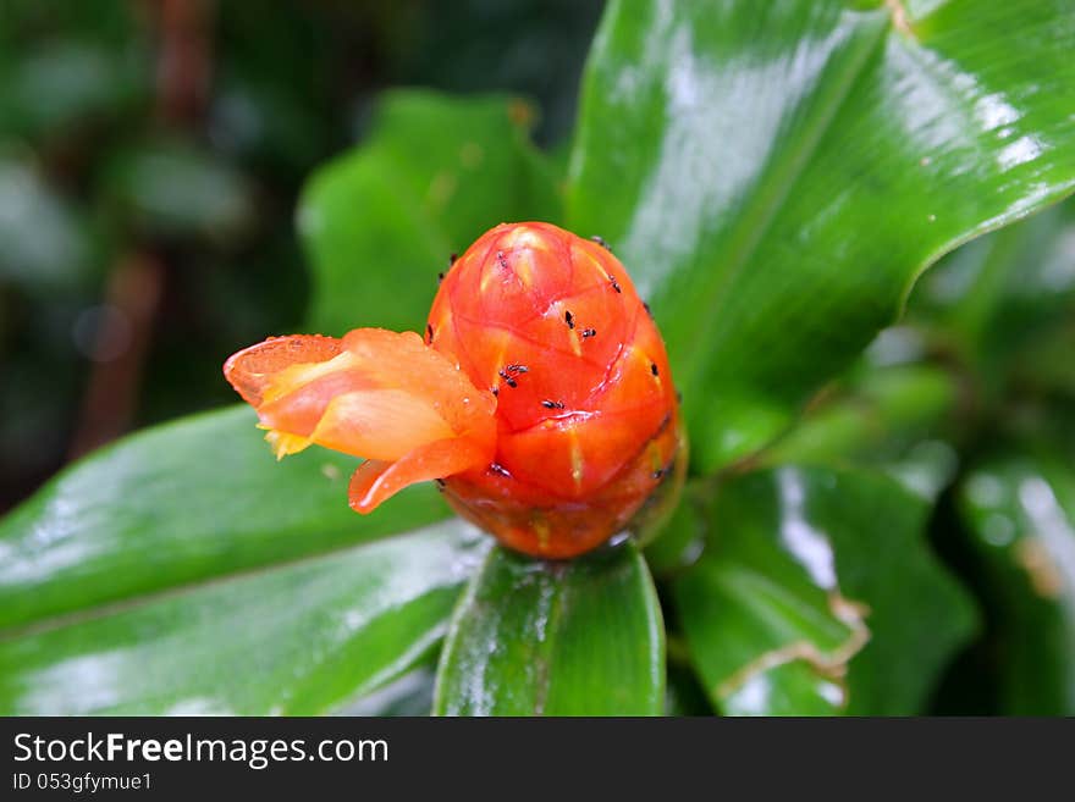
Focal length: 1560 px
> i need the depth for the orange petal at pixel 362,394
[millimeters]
The depth is 206 millimetres.
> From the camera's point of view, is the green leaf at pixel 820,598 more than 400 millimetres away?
Nope.
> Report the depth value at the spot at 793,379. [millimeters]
262 millimetres or so.
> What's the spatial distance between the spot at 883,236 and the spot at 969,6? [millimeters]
Approximately 41 millimetres.
